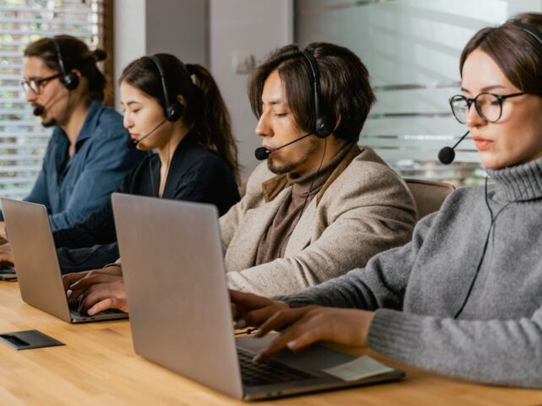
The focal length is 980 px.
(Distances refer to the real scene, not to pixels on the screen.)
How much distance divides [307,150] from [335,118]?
9 cm

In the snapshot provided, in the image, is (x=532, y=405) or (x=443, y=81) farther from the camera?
(x=443, y=81)

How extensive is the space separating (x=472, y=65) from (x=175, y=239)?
0.55m

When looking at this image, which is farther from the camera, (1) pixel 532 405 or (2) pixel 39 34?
(2) pixel 39 34

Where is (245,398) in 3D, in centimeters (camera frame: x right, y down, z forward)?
(-3, 21, 106)

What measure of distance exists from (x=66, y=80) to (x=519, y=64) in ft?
6.87

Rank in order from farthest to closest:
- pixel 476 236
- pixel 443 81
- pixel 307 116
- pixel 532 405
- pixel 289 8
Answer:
1. pixel 289 8
2. pixel 443 81
3. pixel 307 116
4. pixel 476 236
5. pixel 532 405

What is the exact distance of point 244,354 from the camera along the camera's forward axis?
4.06 feet

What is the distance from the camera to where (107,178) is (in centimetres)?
295

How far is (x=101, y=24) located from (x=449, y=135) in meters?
1.79

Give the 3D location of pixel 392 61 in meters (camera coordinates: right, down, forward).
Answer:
(0.41, -0.48, 3.33)

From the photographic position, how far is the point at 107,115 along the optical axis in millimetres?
3152

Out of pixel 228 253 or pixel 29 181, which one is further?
pixel 29 181

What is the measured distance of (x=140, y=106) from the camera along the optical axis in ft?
8.46

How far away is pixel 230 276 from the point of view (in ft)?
6.00

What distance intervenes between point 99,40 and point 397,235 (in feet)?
8.71

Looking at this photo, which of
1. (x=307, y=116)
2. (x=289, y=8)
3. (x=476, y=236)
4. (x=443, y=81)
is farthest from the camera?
(x=289, y=8)

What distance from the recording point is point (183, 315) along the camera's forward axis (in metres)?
1.13

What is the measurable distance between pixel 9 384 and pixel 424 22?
2.25 m

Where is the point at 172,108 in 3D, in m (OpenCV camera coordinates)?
(-0.25, -0.24, 2.53)

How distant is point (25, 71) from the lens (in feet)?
10.5

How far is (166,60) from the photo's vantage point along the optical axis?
259 cm

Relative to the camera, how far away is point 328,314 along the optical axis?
3.93 feet
